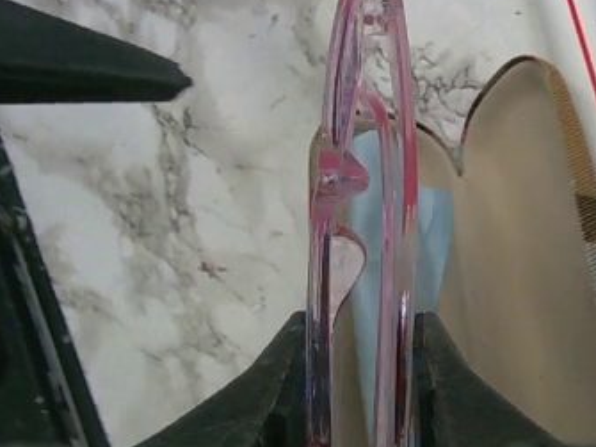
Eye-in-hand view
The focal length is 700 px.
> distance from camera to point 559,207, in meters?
0.213 m
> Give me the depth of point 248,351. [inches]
11.6 in
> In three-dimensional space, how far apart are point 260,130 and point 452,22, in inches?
4.1 in
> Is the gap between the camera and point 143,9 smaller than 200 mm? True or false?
False
